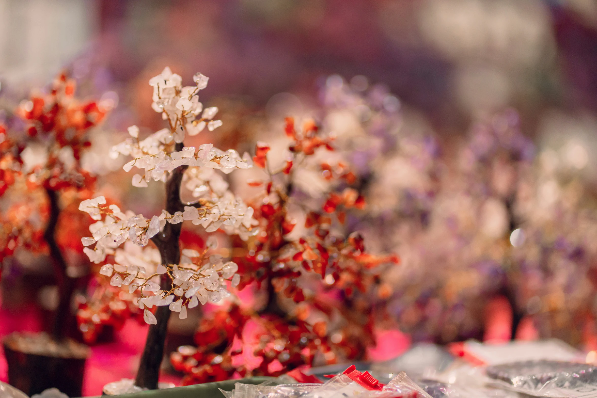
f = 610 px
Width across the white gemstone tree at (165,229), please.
10.1 cm

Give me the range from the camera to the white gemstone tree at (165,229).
36.2 cm

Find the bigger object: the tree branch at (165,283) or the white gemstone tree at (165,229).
the white gemstone tree

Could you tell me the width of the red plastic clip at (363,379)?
0.9 cm

